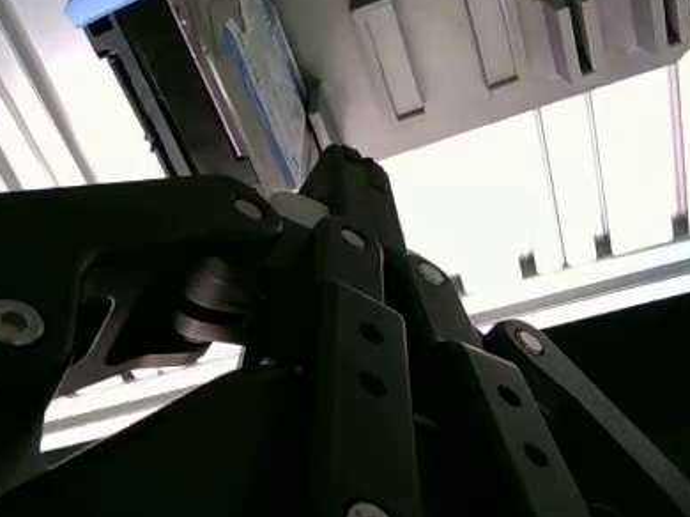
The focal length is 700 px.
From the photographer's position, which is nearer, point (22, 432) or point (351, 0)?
point (22, 432)

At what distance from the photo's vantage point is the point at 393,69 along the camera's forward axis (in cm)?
30.5

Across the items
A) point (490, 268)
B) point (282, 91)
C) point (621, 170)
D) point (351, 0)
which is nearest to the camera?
point (282, 91)

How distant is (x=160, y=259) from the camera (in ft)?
0.326

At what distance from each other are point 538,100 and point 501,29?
0.137ft

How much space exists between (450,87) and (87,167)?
180mm

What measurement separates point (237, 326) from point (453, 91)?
0.233 meters

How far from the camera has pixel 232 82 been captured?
184 millimetres

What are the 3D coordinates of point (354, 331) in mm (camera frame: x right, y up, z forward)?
(1, -10, 93)

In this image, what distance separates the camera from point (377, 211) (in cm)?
14.5

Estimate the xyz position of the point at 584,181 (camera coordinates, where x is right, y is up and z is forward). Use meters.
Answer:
(0.119, 0.039, 0.356)

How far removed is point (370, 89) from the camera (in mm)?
316

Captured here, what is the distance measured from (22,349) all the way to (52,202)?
28mm

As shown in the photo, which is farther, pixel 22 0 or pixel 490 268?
pixel 490 268

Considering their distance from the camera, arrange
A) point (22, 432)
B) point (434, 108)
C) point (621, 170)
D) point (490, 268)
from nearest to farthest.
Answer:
point (22, 432)
point (434, 108)
point (621, 170)
point (490, 268)

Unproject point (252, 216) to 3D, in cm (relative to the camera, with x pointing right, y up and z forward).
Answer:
(-1.5, 0.7, 11.3)

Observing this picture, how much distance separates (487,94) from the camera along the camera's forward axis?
320mm

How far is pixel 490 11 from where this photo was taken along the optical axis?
29.4 cm

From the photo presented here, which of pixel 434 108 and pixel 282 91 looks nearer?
pixel 282 91

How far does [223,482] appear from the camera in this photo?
0.072 metres

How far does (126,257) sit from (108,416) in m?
0.367

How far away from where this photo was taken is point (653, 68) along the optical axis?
32.1 cm

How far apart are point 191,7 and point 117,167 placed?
19.2 cm
